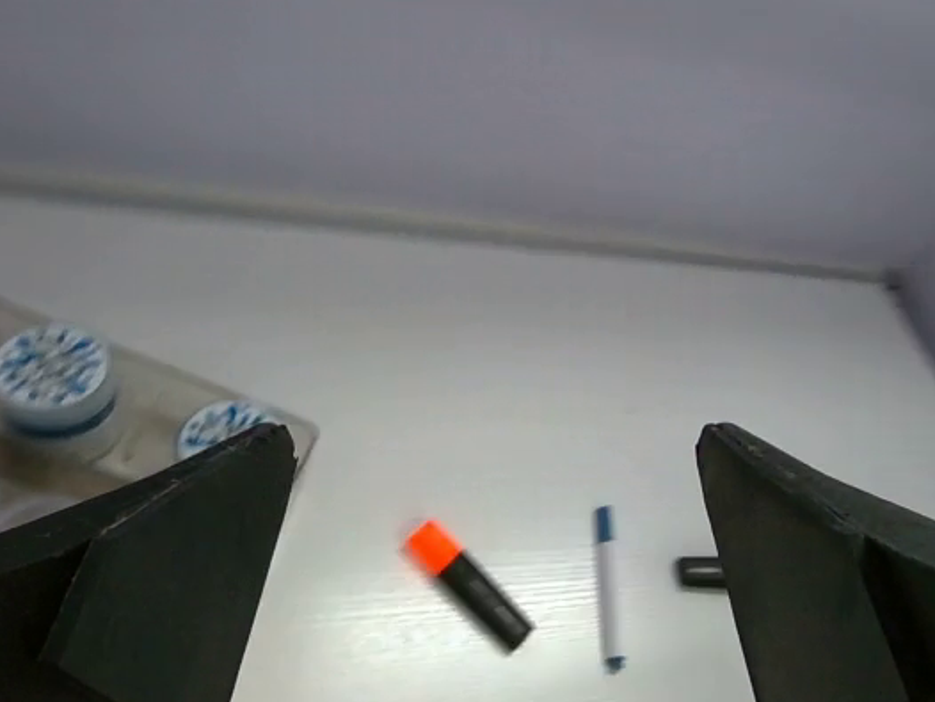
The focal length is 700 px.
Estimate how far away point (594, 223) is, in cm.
75.8
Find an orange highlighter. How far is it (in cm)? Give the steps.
Location: (434, 550)
Edges: (416, 530), (524, 639)
Span in pixels = √((524 − 416)² + (639 − 530)²) = 153 px
True span ≈ 10.5 cm
Depth = focal length × true span ÷ span in pixels = 700 × 10.5 ÷ 153 = 48.0 cm
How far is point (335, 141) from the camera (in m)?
0.611
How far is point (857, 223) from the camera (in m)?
0.848
